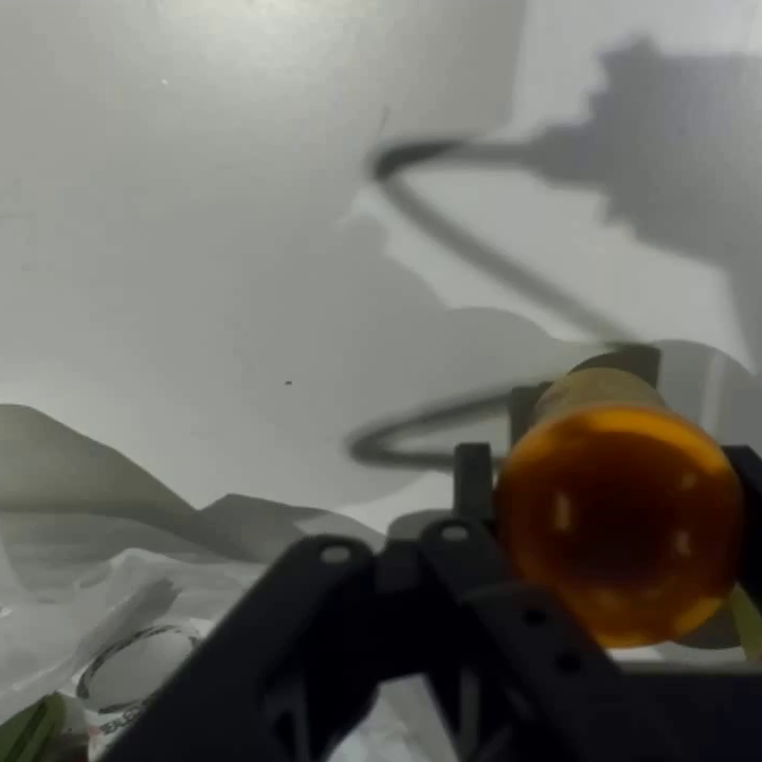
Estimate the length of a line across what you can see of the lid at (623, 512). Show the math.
Physical size: about 4.9 cm
Endpoints: (530, 430), (722, 600)
Size in pixels = sqrt((722 - 530)^2 + (600 - 430)^2) = 256 px
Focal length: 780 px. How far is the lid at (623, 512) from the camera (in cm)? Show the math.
Distance from the camera = focal length * physical size / size in pixels = 780 * 4.9 / 256 = 14.9 cm
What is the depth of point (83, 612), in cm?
19.9
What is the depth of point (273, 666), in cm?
9.3
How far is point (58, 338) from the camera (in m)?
0.23
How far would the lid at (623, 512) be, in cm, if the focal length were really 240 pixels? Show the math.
Distance from the camera = focal length * physical size / size in pixels = 240 * 4.9 / 256 = 4.6 cm
